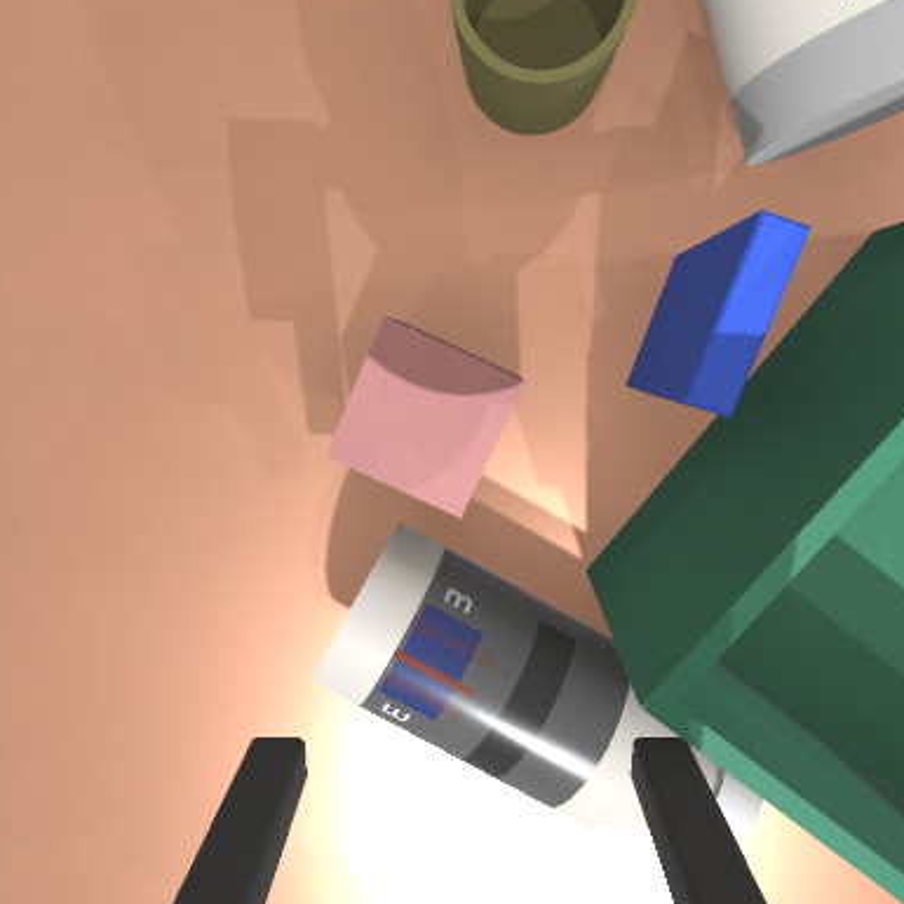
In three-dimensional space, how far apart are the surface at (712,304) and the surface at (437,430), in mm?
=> 70 millimetres
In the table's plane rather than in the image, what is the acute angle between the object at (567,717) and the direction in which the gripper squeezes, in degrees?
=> 29 degrees
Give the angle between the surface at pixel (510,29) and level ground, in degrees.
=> 0 degrees
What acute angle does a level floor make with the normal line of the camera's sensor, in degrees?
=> 81 degrees
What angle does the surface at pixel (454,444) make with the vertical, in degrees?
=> 90 degrees
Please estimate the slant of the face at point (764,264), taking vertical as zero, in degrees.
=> 90 degrees
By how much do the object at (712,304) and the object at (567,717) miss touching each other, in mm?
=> 65 millimetres
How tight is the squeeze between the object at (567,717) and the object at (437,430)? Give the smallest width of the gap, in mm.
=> 13 millimetres
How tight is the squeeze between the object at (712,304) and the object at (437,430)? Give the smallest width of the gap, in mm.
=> 31 millimetres
